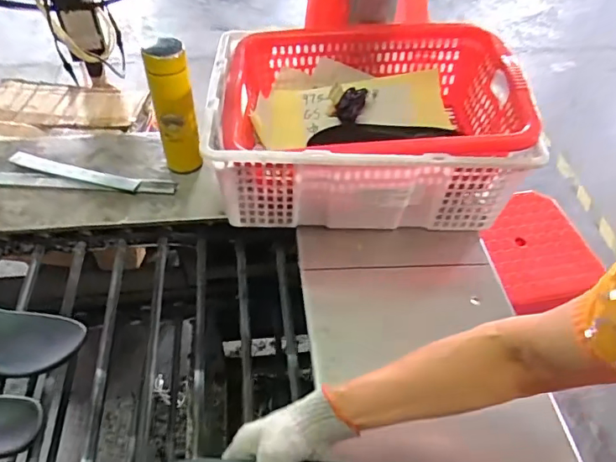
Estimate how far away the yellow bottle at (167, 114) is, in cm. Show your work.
Edges: (160, 37), (190, 173)
Real size: about 22.4 cm
Size in pixels = sqrt((190 - 160)^2 + (173 - 37)^2) = 139 px
Focal length: about 490 px
Depth = focal length * real size / size in pixels = 490 * 22.4 / 139 = 79.0 cm
